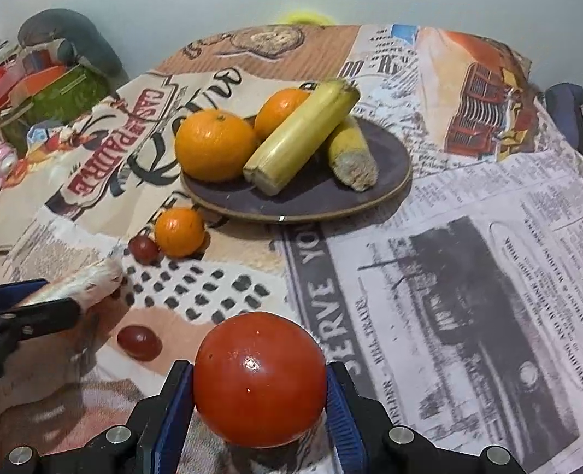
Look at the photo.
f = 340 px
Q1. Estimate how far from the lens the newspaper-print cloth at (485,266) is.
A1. About 19.8 cm.

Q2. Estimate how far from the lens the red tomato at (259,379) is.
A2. About 9.6 cm.

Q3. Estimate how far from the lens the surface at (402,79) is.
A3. About 39.7 cm.

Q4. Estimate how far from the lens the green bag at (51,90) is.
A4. About 111.0 cm.

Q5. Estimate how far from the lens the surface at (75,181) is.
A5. About 32.2 cm.

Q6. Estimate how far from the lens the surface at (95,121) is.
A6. About 40.3 cm.

